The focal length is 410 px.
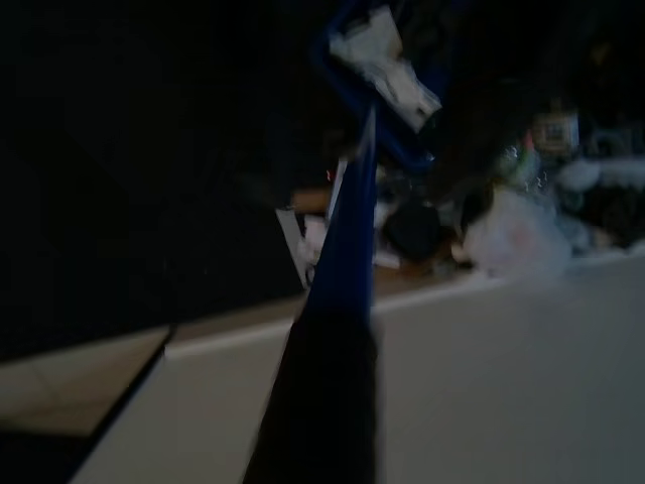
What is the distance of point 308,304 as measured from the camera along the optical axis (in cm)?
8.5

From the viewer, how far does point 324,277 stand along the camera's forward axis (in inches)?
3.55

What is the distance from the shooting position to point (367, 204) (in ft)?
0.36

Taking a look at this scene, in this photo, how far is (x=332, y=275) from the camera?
0.295 ft

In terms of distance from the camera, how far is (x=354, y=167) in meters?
0.12

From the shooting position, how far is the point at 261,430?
66mm

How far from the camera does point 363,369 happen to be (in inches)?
2.85

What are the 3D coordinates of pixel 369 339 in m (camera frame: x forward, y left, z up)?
(0.078, -0.009, -0.019)

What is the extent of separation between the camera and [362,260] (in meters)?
0.09

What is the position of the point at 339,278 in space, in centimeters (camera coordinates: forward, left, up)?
(8.9, -0.3, -0.9)

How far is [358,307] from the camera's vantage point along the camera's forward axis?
0.08 metres
